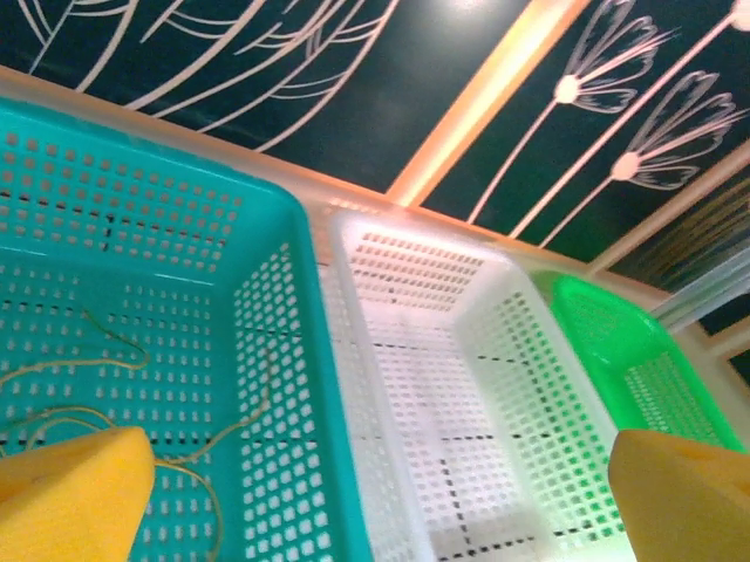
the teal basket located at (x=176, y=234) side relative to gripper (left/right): left
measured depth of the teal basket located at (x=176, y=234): 371 millimetres
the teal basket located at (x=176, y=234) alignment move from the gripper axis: left by 161 millimetres / down by 58 millimetres
